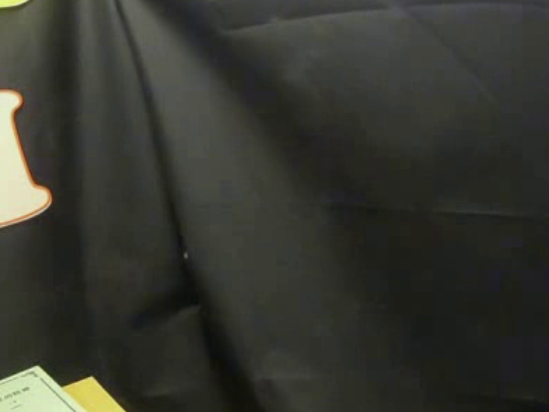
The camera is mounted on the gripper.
**From the camera, how far is point (90, 113)?
[1] 40.3 cm [2] 67.0 cm**
1

**what depth is point (49, 369) at
[1] 65.1 cm [2] 37.7 cm [3] 21.8 cm [4] 12.6 cm**
2

**the depth at point (2, 328)?
[1] 14.6 cm [2] 22.4 cm [3] 34.4 cm**
3

